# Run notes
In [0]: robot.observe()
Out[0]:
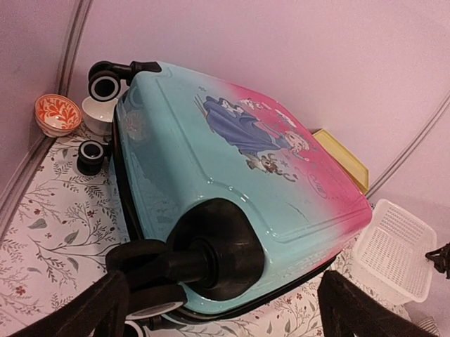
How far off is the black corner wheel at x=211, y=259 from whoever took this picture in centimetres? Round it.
16 cm
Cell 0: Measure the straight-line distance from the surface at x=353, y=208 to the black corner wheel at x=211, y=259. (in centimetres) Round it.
27 cm
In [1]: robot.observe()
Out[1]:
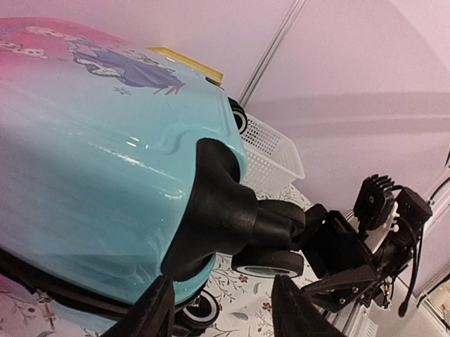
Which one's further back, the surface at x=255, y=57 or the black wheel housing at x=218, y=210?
The surface at x=255, y=57
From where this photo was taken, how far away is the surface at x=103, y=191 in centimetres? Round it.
10 cm
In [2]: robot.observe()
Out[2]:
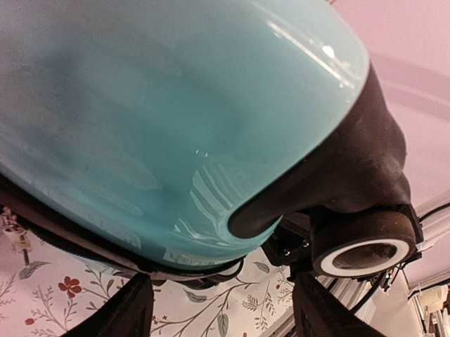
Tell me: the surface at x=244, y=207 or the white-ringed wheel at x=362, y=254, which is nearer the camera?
The surface at x=244, y=207
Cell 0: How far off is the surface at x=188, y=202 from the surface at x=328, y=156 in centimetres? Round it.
36 cm
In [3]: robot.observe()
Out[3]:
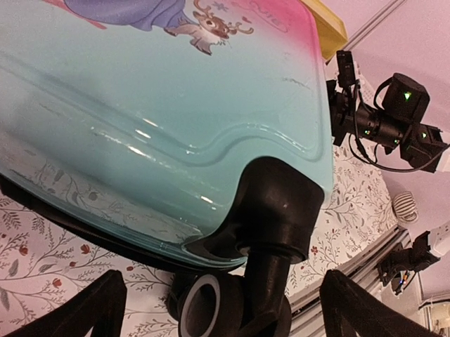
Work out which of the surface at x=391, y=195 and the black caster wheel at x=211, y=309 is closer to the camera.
The black caster wheel at x=211, y=309
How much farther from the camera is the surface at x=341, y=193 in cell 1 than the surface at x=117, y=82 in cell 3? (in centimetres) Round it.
67 cm
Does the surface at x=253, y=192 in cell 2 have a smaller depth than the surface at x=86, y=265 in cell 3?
Yep
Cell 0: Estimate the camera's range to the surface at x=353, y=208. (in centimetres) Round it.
33 cm
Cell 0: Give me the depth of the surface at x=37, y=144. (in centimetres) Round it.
43 cm
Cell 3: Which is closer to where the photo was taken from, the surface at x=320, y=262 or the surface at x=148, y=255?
The surface at x=148, y=255
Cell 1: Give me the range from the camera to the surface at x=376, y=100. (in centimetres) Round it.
66 cm
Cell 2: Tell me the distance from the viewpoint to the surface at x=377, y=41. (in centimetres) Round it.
61 cm
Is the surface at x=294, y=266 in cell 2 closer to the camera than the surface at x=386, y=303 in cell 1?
Yep
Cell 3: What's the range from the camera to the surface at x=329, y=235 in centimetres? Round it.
45 cm
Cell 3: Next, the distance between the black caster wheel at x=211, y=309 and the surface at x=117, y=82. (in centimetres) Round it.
13 cm
